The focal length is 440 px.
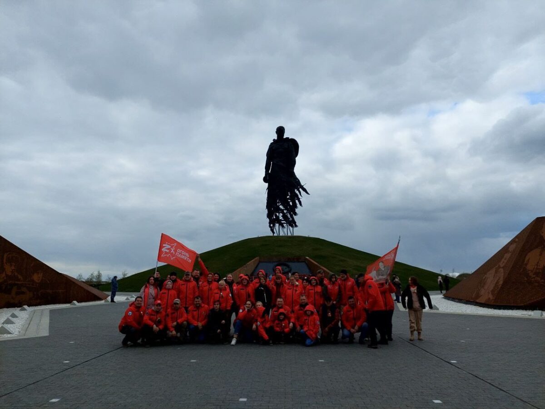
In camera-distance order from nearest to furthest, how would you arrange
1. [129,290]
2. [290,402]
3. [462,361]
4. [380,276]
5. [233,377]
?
[290,402], [233,377], [462,361], [380,276], [129,290]

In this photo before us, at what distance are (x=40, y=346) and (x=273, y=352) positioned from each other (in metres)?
5.16

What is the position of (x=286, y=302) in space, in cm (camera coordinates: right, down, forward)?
(36, 249, 1111)

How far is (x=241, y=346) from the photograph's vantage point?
32.8 feet

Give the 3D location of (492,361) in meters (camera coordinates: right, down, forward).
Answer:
(4.00, 2.85, 7.94)

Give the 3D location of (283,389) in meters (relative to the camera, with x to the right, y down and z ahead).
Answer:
(0.15, 2.56, 6.04)

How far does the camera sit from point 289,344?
33.9 ft

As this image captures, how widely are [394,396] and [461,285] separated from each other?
19823 mm

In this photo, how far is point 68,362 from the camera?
7.90m

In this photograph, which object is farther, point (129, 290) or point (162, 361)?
point (129, 290)

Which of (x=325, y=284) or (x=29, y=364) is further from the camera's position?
(x=325, y=284)

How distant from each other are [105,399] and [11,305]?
16.0 meters

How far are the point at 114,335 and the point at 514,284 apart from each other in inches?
629

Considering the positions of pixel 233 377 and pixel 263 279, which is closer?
pixel 233 377

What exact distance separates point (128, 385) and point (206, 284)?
5046mm

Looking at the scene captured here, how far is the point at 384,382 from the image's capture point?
6.44 metres

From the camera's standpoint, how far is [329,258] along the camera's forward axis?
1410 inches

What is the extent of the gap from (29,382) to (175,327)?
4094mm

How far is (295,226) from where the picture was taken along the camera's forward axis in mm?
41656

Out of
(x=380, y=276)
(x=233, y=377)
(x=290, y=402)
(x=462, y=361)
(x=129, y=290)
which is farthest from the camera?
(x=129, y=290)

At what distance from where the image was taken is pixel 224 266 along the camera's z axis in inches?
1400

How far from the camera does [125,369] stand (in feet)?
24.2

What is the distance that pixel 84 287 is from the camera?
2341 cm
